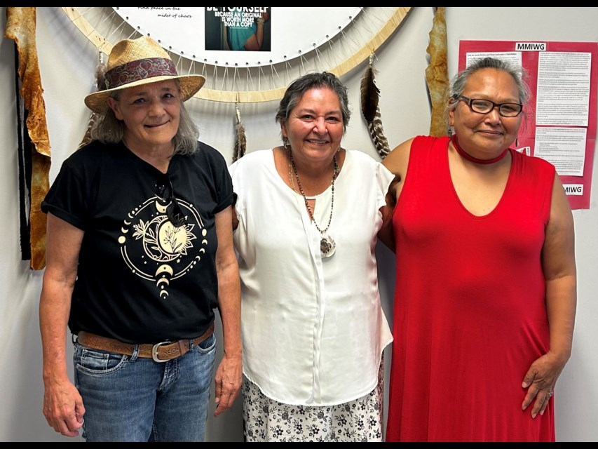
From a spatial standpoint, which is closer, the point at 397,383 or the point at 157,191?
the point at 157,191

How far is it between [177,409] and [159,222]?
1.57ft

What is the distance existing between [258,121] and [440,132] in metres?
0.57

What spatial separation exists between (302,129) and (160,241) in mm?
455

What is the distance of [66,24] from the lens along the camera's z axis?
160cm

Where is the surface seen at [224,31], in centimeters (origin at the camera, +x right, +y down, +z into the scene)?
(-22, -57, 163)

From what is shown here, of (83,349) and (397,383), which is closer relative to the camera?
(83,349)

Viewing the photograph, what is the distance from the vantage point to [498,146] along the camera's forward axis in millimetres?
1447

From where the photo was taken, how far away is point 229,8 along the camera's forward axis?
162 cm

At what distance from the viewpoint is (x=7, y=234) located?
1617 mm

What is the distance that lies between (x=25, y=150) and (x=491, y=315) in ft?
4.53

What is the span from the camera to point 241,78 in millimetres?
1665

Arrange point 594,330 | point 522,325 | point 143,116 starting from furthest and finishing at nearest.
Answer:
1. point 594,330
2. point 522,325
3. point 143,116

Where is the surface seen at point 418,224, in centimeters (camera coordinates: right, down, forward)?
(32, 0, 148)

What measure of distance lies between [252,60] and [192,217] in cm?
60

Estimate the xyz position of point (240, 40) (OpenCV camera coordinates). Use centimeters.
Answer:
(-17, -55, 163)

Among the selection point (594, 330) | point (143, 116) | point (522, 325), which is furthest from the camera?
point (594, 330)

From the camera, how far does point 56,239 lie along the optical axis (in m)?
1.23

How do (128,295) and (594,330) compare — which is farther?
(594,330)

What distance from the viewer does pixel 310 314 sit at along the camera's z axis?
143 cm

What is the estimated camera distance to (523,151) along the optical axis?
1.76m

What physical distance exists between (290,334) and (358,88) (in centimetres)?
80

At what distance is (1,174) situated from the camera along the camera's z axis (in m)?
1.59
